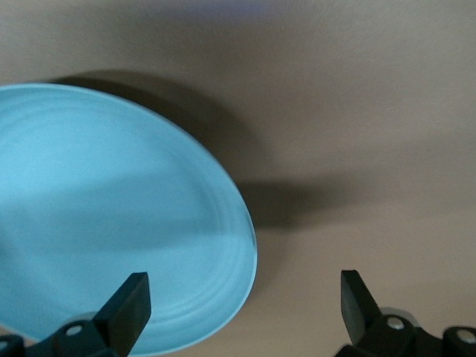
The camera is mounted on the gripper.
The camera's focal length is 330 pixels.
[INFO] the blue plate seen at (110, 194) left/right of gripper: left
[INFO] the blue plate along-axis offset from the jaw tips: 4.2cm
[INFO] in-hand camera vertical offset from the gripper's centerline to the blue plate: up: 3.2cm
